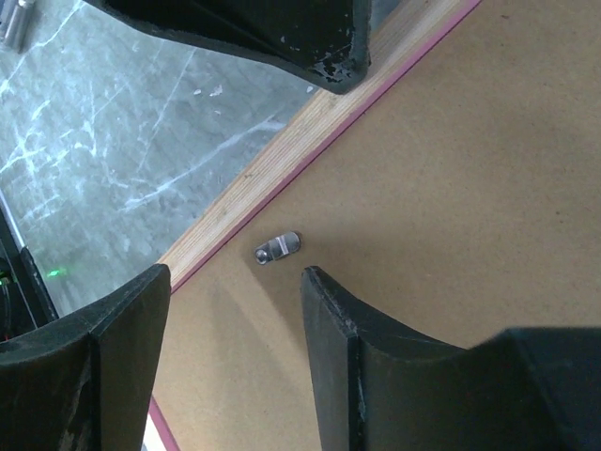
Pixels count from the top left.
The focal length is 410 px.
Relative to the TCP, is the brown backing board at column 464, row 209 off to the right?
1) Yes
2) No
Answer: 1)
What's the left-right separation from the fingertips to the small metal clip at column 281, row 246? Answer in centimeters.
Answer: Right by 1.7 cm
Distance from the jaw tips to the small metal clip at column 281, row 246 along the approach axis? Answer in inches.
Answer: 0.6 in
